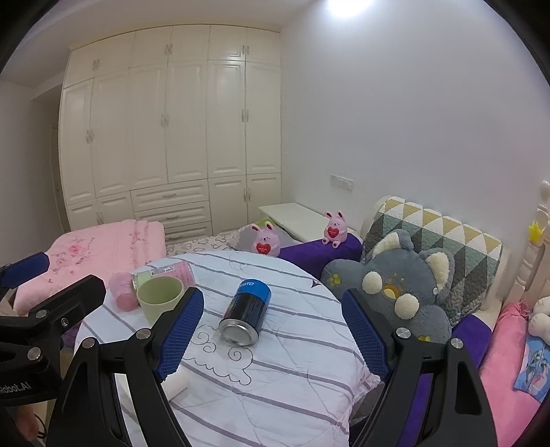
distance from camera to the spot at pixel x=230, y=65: 1.59 m
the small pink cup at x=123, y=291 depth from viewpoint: 0.34 m
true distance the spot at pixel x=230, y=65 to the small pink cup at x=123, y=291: 2.21 m
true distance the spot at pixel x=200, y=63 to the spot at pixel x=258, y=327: 2.26 m
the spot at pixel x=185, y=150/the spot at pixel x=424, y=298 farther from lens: The spot at pixel x=185, y=150
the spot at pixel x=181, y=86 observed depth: 1.50 m
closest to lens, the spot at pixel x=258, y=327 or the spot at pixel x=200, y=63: The spot at pixel x=258, y=327
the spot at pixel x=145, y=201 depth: 1.76 m
